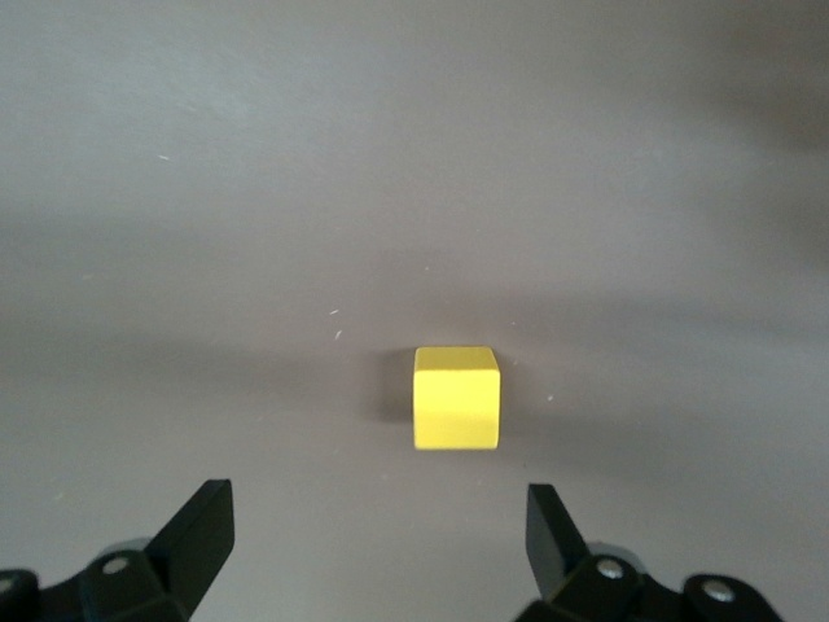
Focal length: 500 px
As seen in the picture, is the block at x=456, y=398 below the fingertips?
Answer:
no
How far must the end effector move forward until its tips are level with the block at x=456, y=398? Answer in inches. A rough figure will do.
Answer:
5 inches
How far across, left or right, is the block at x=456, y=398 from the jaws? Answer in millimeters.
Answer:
right: 34 millimeters
